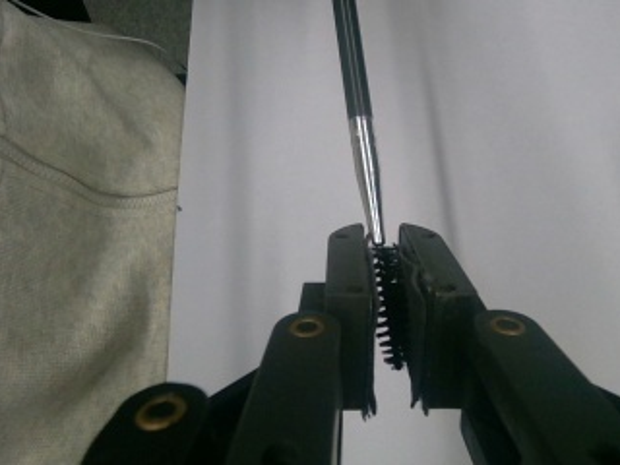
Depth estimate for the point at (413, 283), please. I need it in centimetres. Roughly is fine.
Estimated at 8cm.

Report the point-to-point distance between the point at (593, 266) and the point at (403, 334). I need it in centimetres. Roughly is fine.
Roughly 17cm in a straight line.

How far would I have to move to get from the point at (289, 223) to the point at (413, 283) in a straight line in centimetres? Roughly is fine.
About 16cm apart.

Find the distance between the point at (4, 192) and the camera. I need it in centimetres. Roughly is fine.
It's about 22cm away.

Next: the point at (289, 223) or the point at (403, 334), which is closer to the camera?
Pretty sure it's the point at (403, 334).

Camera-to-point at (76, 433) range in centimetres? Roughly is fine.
23cm from the camera.

